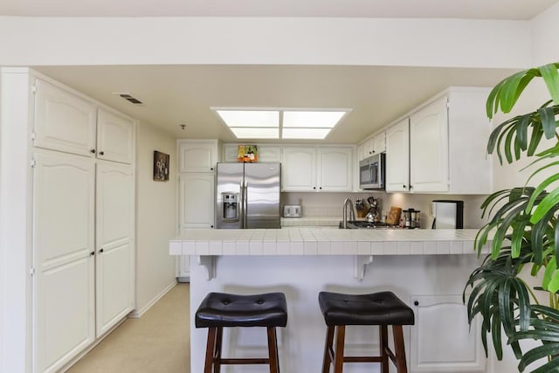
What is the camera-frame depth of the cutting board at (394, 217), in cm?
352.9
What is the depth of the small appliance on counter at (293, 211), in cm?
448.8
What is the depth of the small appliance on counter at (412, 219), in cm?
298.2
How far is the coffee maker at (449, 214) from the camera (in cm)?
227.3
